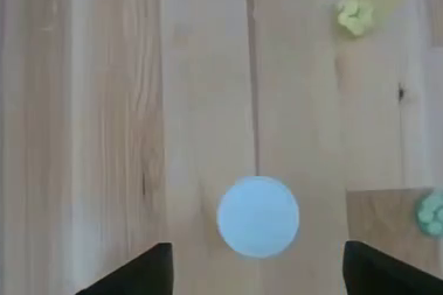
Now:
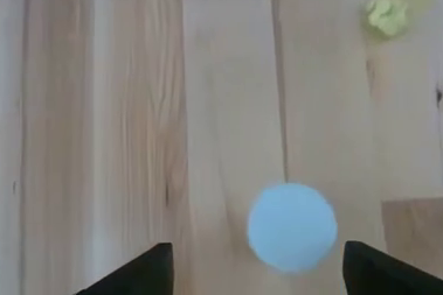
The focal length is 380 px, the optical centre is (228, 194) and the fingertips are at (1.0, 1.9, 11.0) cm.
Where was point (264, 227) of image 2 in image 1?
[235, 219]
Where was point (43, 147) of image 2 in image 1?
[22, 137]
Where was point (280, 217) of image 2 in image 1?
[248, 209]
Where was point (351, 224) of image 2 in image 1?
[316, 214]
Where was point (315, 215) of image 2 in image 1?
[281, 206]
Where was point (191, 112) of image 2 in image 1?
[167, 106]
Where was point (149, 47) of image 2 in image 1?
[127, 42]
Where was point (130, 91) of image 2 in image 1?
[108, 84]
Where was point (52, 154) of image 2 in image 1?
[30, 144]
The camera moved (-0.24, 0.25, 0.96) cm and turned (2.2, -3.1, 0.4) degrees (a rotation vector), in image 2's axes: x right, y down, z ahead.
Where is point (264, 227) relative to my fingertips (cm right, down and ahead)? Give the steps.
Match in image 1: (235, 219)
Lens distortion: small
With the camera's turn undone = (235, 219) rotated by (-2.2, 3.1, -0.4) degrees = (256, 234)
Shift in x = 256 − 264 = -8 px, too small to triangulate
Estimated depth ≈ 12.9 cm
Right of the camera = (x − centre x) × depth / focal length = (264 − 228) × 12.9 / 380 = 1.2 cm
Down from the camera = (y − centre y) × depth / focal length = (227 − 194) × 12.9 / 380 = 1.1 cm
From the fingertips = (right, down, depth) − fingertips = (1.2, 1.1, 12.9) − (1.0, 1.9, 11.0) = (0.2, -0.8, 1.9) cm
Between the fingers? no
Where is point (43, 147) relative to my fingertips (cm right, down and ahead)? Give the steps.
Match in image 1: (22, 137)
Lens distortion: small
With the camera's turn undone = (22, 137) rotated by (-2.2, 3.1, -0.4) degrees = (48, 154)
Shift in y = 154 − 147 = 7 px, too small to triangulate
Estimated depth ≈ 17.8 cm
Right of the camera = (x − centre x) × depth / focal length = (43 − 228) × 17.8 / 380 = -8.7 cm
Down from the camera = (y − centre y) × depth / focal length = (147 − 194) × 17.8 / 380 = -2.2 cm
From the fingertips = (right, down, depth) − fingertips = (-8.7, -2.2, 17.8) − (1.0, 1.9, 11.0) = (-9.7, -4.1, 6.8) cm
Between the fingers? no
